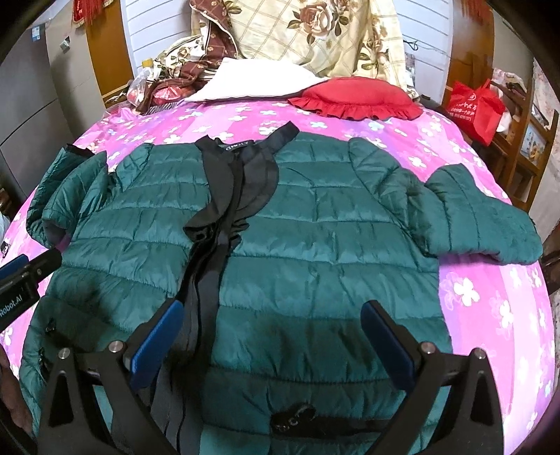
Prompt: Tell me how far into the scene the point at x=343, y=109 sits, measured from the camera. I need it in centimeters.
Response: Approx. 42.1 cm.

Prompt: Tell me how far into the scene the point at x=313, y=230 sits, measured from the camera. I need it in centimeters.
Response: Approx. 20.0 cm.

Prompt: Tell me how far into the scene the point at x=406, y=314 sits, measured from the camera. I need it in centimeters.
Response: Approx. 13.9 cm.

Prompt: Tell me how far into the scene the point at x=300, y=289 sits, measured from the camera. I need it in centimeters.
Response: Approx. 16.0 cm.

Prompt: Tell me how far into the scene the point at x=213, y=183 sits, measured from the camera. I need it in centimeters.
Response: Approx. 24.7 cm.

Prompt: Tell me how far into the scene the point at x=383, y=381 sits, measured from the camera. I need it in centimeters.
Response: Approx. 10.8 cm.

